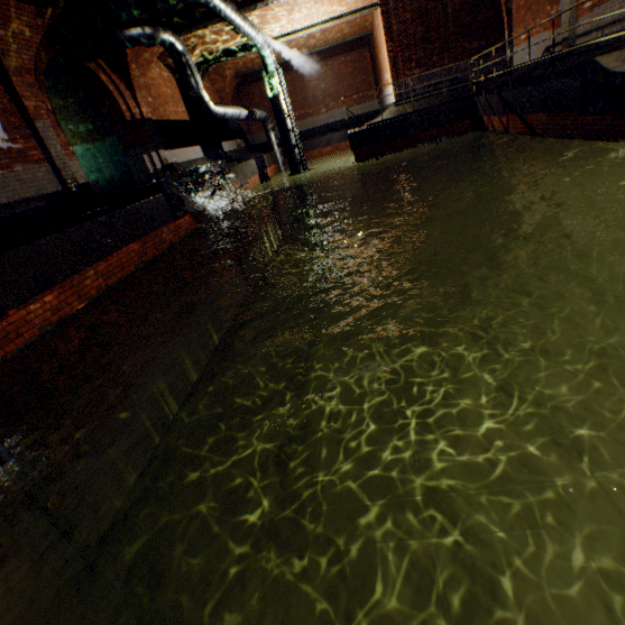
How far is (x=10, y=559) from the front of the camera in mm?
2783

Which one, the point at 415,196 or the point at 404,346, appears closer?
the point at 404,346

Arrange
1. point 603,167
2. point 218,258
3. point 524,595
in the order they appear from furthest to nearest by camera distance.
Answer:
point 218,258 > point 603,167 > point 524,595

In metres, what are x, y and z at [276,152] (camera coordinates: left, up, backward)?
(2.15, 9.72, -21.31)

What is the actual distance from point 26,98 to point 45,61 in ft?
6.36

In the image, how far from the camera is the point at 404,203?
611 inches

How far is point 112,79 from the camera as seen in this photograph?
1139 cm

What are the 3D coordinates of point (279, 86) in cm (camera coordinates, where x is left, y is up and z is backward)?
(146, 1024, -1583)

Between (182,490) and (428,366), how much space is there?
5.88 meters

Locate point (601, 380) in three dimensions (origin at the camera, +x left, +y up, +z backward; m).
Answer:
(-5.29, -1.24, -6.43)

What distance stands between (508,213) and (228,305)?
10357mm

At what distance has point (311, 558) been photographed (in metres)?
5.64

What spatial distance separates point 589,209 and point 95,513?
36.6 feet

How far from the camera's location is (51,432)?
5304 millimetres

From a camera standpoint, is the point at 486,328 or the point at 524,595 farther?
the point at 486,328

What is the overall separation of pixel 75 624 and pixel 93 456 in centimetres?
314

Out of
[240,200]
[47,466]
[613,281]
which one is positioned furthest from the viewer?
[240,200]

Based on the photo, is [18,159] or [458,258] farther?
[458,258]

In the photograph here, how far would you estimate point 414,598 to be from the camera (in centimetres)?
489

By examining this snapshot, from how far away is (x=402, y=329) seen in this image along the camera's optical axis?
1019 centimetres

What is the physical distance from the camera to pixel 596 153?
280 inches

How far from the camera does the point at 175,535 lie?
6066 mm

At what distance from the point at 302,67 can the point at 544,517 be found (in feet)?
89.2
